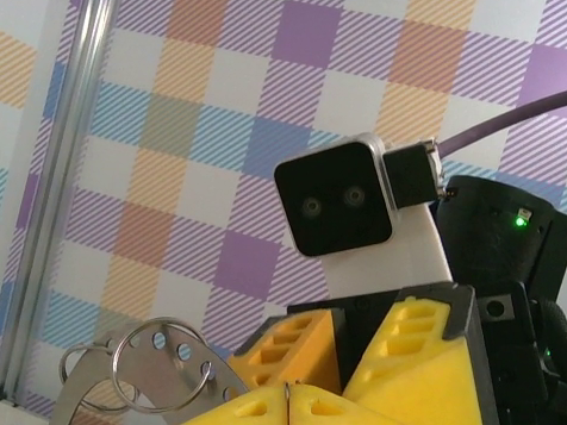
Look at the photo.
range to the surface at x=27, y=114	69.3 cm.
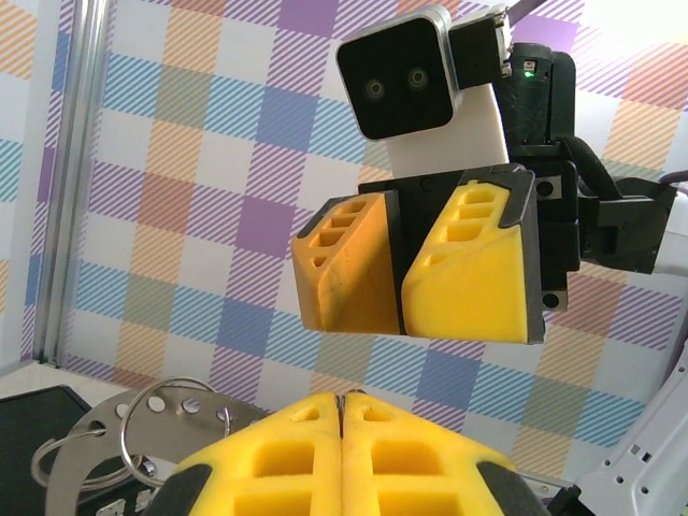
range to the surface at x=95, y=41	66.1 cm.
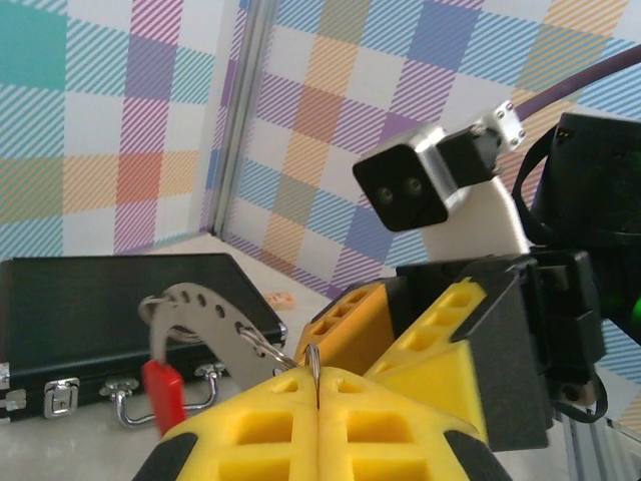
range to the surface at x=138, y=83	59.9 cm.
